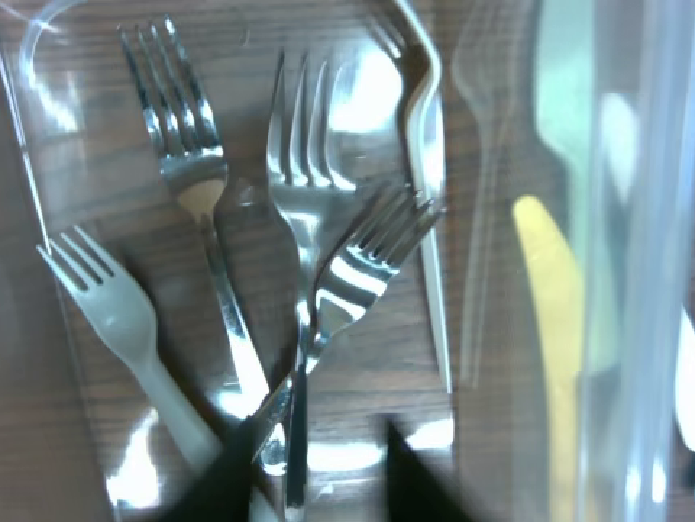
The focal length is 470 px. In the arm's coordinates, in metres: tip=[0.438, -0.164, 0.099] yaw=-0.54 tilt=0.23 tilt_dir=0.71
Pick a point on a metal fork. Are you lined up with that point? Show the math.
Metal fork: at (190, 150)
Spot straight below the gripper: (301, 285)
Error right in the image ≈ -0.043 m
Error up in the image ≈ 0.054 m
Image right, in the arm's axes = (cos(yaw), sin(yaw)) = (cos(-0.54), sin(-0.54)) = (0.858, -0.514)
Image up, in the arm's axes = (-sin(yaw), cos(yaw)) = (0.514, 0.858)
Move = error right · image right + error up · image up = -0.043 · (0.858, -0.514) + 0.054 · (0.514, 0.858) = (-0.009, 0.068) m
New position = tip + move = (0.438, -0.164) + (-0.009, 0.068) = (0.429, -0.096) m
Length of the move = √((-0.009)² + 0.068²) = 0.069 m
Lined up (within 0.02 m)? 0.069 ≥ 0.02, so no
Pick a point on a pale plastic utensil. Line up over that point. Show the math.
Pale plastic utensil: at (109, 296)
Spot straight below the gripper: (301, 285)
Error right in the image ≈ -0.079 m
Error up in the image ≈ -0.004 m
Image right, in the arm's axes = (cos(yaw), sin(yaw)) = (cos(-0.54), sin(-0.54)) = (0.858, -0.514)
Image up, in the arm's axes = (-sin(yaw), cos(yaw)) = (0.514, 0.858)
Move = error right · image right + error up · image up = -0.079 · (0.858, -0.514) + (-0.004) · (0.514, 0.858) = (-0.070, 0.037) m
New position = tip + move = (0.438, -0.164) + (-0.070, 0.037) = (0.368, -0.127) m
Length of the move = √((-0.070)² + 0.037²) = 0.079 m
Lined up before moving (within 0.02 m)? 0.079 ≥ 0.02, so no
